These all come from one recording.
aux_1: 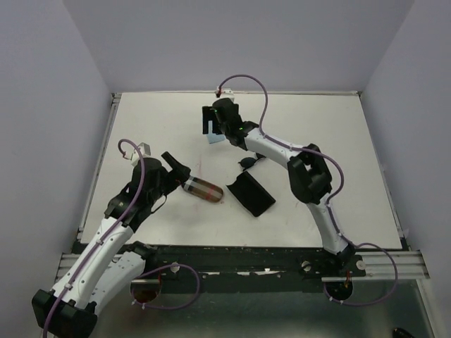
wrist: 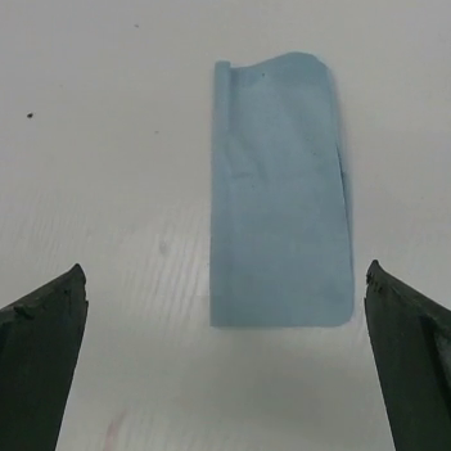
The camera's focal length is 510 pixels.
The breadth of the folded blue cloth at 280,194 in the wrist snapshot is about 68 mm.
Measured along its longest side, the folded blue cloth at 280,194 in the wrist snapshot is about 136 mm.
